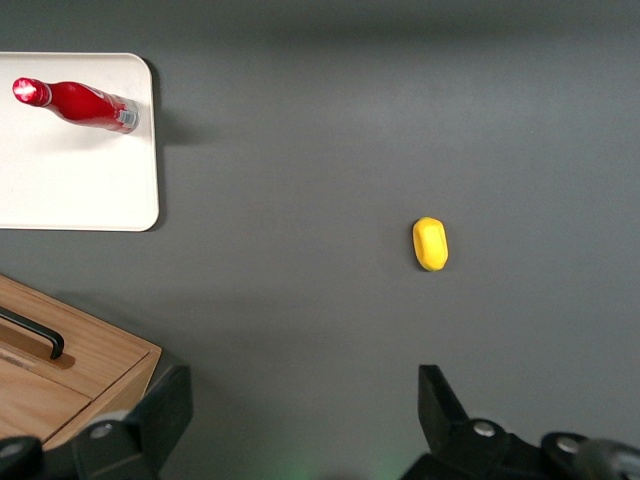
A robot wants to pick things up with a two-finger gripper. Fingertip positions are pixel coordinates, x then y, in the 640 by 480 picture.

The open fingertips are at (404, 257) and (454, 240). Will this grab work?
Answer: Yes

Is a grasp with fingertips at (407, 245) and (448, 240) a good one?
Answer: Yes

